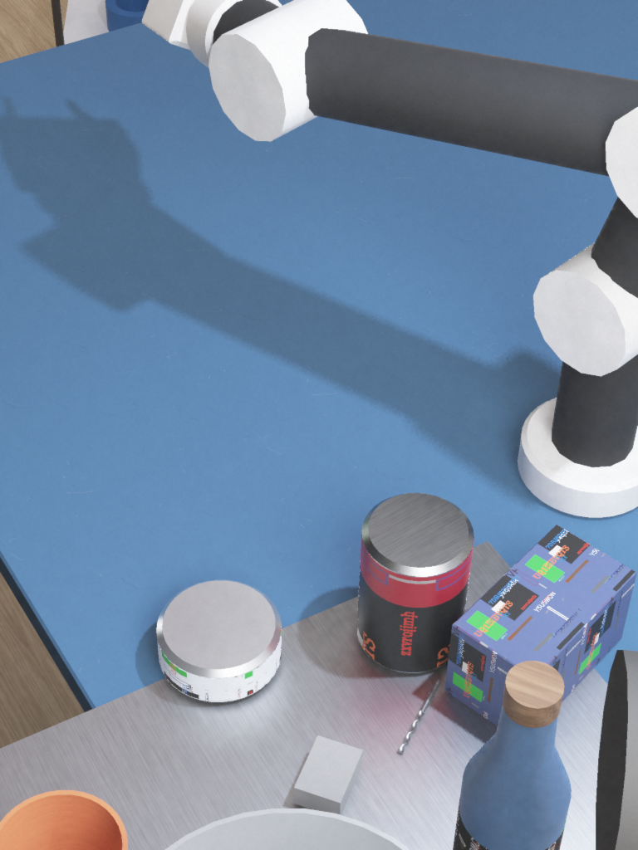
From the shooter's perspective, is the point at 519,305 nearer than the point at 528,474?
No

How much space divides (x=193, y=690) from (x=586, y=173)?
705mm

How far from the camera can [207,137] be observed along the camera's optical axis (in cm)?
158.2

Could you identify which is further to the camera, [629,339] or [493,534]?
[493,534]

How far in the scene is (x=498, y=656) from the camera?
1046 millimetres

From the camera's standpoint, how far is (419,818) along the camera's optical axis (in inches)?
40.95

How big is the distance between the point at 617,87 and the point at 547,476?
31.5 cm

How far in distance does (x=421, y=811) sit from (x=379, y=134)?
2.498 feet

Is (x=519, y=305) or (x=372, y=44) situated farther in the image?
(x=519, y=305)

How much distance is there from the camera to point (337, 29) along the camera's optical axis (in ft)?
3.790

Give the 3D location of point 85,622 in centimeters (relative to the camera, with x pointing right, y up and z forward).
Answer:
(-16.5, -13.9, 115.2)

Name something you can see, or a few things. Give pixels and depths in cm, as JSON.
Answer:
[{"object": "box", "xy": [540, 620], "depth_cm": 106.5}]

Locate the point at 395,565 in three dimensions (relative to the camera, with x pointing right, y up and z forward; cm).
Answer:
(4.9, -9.1, 104.9)

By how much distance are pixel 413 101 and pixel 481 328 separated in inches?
12.92

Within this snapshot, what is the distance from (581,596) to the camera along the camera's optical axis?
3.544ft

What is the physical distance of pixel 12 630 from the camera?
7.222 feet

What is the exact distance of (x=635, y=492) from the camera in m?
1.219

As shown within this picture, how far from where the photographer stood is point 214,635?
1099 mm
